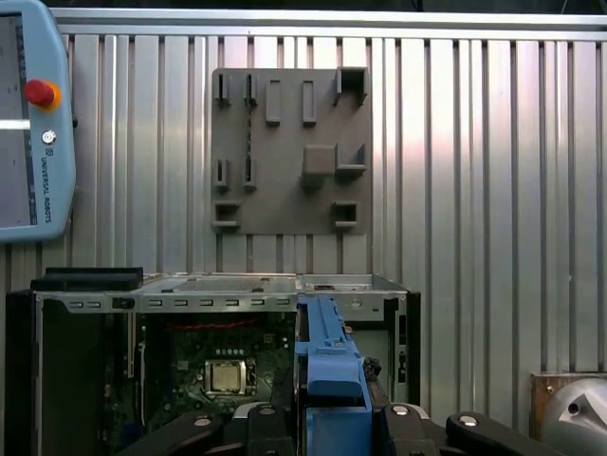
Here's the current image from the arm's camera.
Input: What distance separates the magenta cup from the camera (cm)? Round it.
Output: Not found.
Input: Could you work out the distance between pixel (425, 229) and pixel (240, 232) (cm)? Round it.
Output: 25
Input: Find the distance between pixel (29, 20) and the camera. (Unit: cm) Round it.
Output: 45
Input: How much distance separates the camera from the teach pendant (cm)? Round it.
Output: 45
